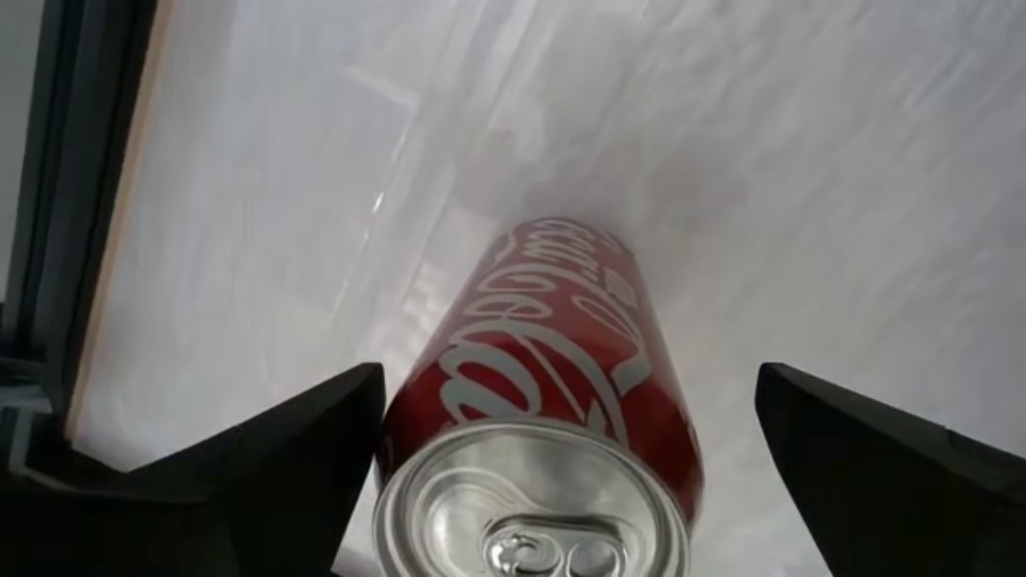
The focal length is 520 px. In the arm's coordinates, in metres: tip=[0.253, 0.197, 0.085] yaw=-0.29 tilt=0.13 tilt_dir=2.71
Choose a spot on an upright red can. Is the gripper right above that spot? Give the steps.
Upright red can: pixel (553, 407)
Going straight down, the gripper lands at: (565, 384)
Gap right in the picture ~ -0.001 m
Gap up in the picture ~ 0.008 m (as if seen from straight overhead; perspective puts the point's pixel below the landing spot)
Picture right, in the arm's axes = (cos(yaw), sin(yaw)) = (cos(-0.29), sin(-0.29)) = (0.958, -0.286)
Picture up, in the arm's axes = (-sin(yaw), cos(yaw)) = (0.286, 0.958)
Move = gap right * picture right + gap up * picture up = -0.001 * (0.958, -0.286) + 0.008 * (0.286, 0.958) = (0.001, 0.008) m
Target = tip + move = (0.253, 0.197) + (0.001, 0.008) = (0.254, 0.205) m
Distance to move = sqrt(0.001**2 + 0.008**2) = 0.008 m
Lined up (within 0.02 m)? 0.008 < 0.02, so yes
